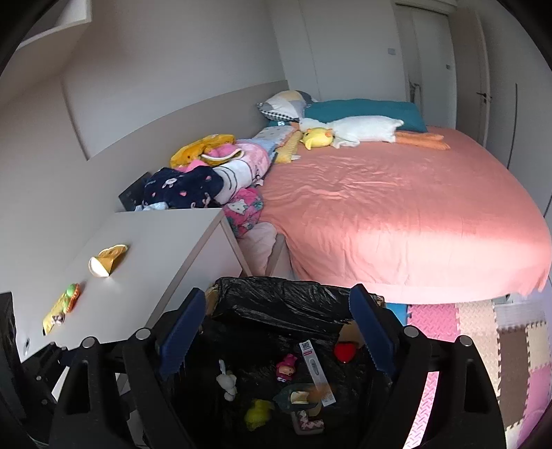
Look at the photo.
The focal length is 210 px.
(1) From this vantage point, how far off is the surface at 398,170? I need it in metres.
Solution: 0.935 metres
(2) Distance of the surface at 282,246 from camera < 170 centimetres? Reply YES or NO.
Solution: YES
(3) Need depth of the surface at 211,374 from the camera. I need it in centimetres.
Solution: 34.8 centimetres
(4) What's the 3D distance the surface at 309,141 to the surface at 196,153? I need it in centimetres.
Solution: 80.0 centimetres
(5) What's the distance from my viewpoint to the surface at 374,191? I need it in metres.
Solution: 0.844 metres
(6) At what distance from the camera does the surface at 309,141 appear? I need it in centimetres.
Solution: 130.9 centimetres
